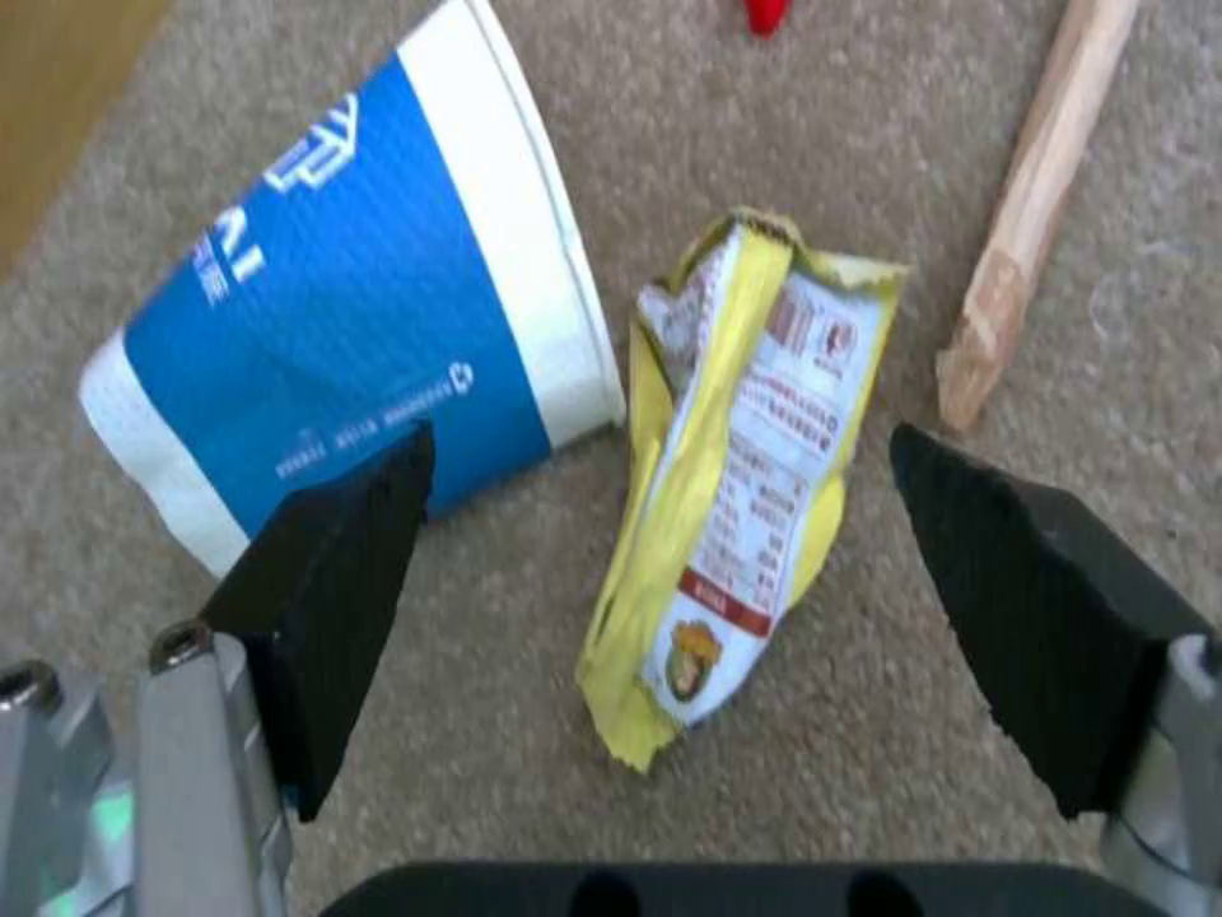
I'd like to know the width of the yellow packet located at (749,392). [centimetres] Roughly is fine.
5 centimetres
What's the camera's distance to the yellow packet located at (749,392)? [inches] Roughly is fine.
6 inches
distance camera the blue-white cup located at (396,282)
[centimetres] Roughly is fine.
14 centimetres
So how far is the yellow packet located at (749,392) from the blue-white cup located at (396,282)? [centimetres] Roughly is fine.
8 centimetres
